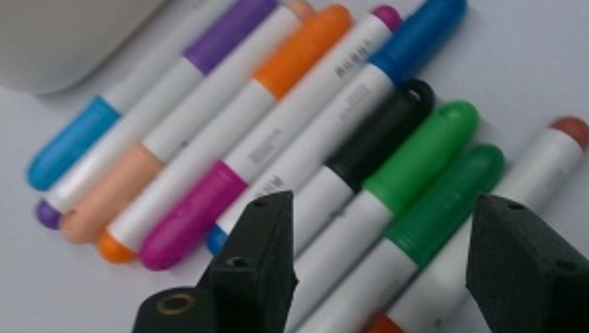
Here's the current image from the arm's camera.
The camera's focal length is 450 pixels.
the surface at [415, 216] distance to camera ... 14.1 centimeters
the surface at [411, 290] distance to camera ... 13.3 centimeters
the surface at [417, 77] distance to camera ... 17.6 centimeters
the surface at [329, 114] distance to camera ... 16.6 centimeters
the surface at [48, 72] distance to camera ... 20.9 centimeters
